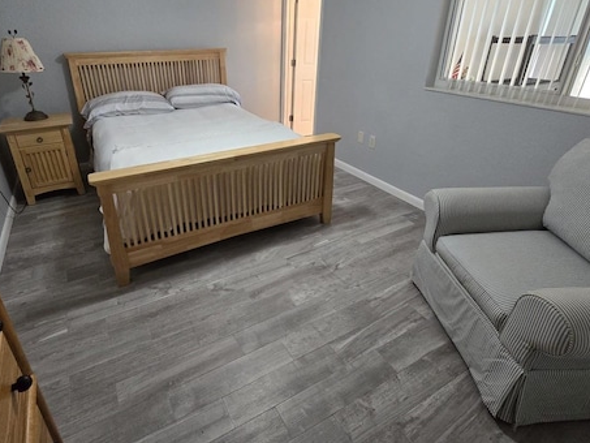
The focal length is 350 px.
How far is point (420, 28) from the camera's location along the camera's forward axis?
2633mm

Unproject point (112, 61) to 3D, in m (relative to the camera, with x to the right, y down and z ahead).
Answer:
(-1.78, -1.56, 3.16)

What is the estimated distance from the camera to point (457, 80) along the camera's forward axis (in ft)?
8.42

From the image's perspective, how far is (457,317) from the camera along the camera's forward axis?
1710 millimetres

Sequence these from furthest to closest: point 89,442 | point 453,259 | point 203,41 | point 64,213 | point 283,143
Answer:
1. point 203,41
2. point 64,213
3. point 283,143
4. point 453,259
5. point 89,442

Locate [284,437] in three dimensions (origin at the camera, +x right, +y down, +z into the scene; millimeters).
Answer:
(-48, 811, 1393)

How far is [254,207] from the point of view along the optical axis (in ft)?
7.79

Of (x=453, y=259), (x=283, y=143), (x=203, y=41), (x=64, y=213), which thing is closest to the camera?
(x=453, y=259)

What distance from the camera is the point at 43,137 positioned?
8.80ft

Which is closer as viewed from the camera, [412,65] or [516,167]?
[516,167]

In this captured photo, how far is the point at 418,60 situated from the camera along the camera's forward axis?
2720mm

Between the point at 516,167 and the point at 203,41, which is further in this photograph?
the point at 203,41

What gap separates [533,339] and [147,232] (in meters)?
1.86

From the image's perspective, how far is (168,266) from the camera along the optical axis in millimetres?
2204

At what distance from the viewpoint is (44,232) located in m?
2.47

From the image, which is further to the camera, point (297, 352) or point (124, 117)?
point (124, 117)

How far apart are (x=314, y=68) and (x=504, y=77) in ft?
8.92

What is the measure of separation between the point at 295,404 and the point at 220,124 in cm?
212

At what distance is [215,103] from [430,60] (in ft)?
6.61

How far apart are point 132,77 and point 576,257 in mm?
3718

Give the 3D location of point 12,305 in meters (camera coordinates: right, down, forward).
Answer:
(-1.55, 0.45, 1.84)

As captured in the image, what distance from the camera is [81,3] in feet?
9.52

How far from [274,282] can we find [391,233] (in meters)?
1.03
